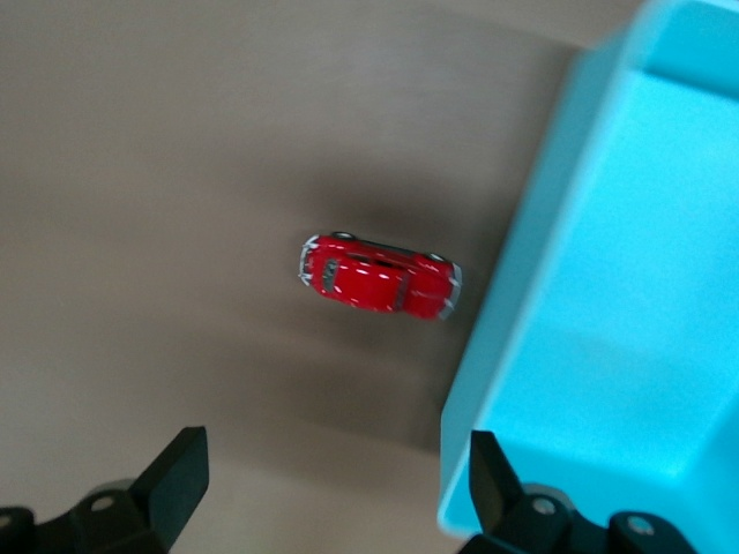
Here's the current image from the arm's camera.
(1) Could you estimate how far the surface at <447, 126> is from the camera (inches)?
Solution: 11.8 in from the camera.
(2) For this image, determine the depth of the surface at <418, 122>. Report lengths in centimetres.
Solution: About 30.0 cm from the camera.
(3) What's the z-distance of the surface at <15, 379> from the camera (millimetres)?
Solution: Roughly 387 mm from the viewpoint.
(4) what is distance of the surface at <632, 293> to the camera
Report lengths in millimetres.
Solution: About 331 mm.
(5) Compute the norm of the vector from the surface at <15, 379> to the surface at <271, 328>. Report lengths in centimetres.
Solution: 23.9 cm or so.
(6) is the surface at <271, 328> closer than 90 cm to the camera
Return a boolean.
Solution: true
